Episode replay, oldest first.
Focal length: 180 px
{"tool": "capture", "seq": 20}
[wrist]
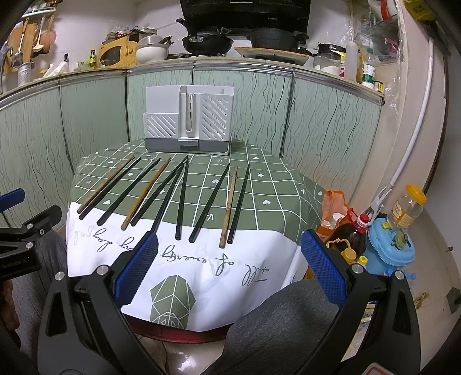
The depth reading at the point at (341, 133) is 0.64 m.
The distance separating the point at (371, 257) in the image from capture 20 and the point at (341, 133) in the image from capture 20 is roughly 0.53 m.
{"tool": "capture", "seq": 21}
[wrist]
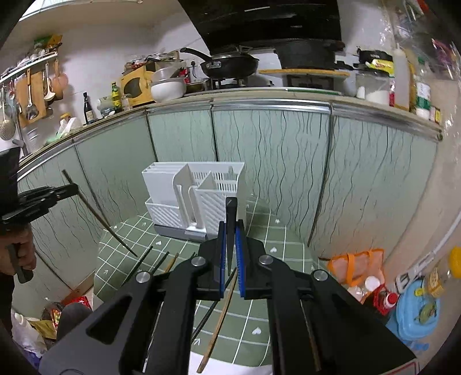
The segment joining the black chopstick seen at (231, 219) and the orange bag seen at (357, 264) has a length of 0.66 m.
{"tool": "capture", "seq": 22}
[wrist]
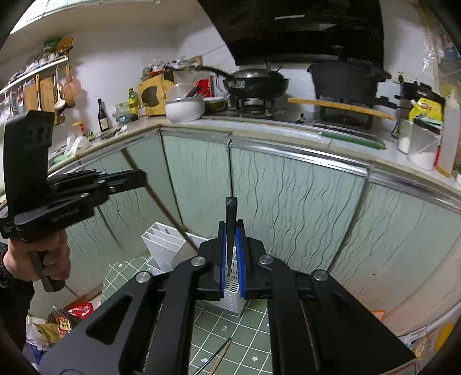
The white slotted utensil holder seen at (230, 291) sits 0.26 m from the camera.
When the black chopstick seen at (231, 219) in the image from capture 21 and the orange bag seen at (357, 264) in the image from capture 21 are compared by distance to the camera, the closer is the black chopstick.
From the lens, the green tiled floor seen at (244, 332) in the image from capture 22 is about 0.30 m away.
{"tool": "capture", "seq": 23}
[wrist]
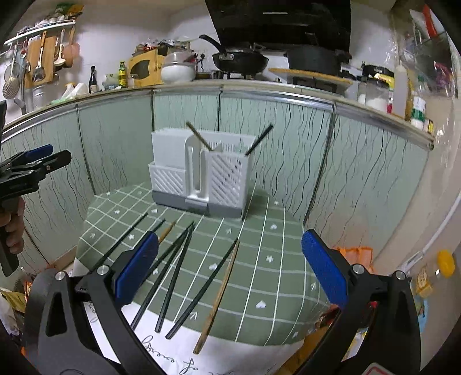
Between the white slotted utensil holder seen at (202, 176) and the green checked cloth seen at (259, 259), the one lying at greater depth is the white slotted utensil holder.
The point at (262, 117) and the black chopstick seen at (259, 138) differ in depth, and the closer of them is the black chopstick seen at (259, 138).
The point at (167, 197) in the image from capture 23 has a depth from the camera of 0.42 m.
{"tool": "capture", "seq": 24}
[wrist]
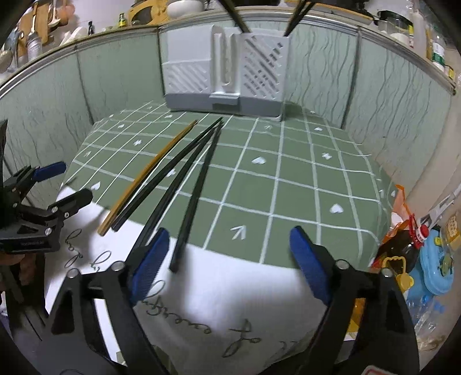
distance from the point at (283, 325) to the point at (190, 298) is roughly 0.07 m
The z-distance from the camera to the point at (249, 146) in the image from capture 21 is 0.66 m.
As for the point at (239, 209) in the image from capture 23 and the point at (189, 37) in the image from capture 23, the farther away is the point at (189, 37) in the image from capture 23.
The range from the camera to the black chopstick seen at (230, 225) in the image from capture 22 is 0.12 m.
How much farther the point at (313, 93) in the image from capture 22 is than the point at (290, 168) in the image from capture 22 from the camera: 0.33 m.
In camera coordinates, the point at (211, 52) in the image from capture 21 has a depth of 1.01 m.
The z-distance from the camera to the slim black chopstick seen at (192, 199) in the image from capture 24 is 0.17 m.
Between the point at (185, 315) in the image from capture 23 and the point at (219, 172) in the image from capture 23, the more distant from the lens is the point at (219, 172) in the image from capture 23.
